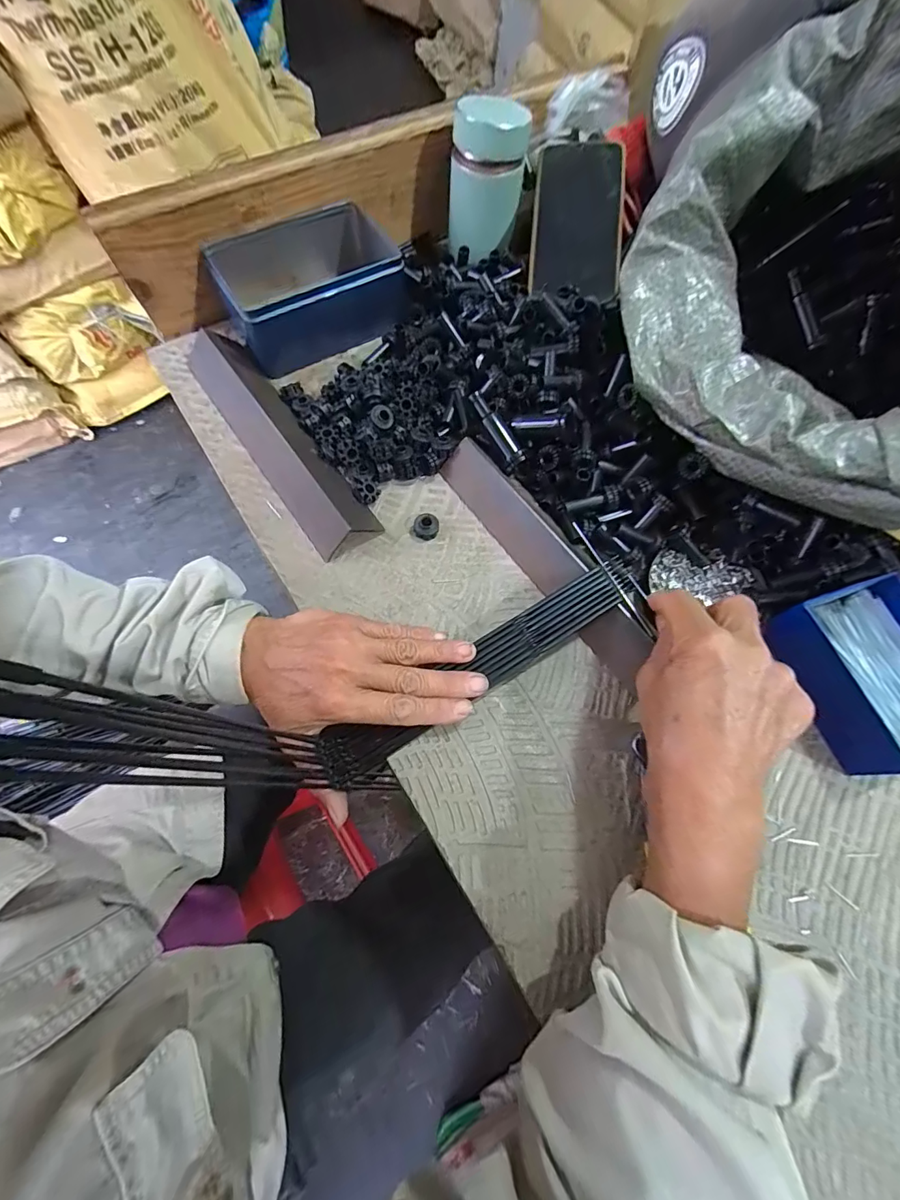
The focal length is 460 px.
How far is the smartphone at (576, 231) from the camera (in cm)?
39.7
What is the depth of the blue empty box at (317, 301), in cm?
40.6
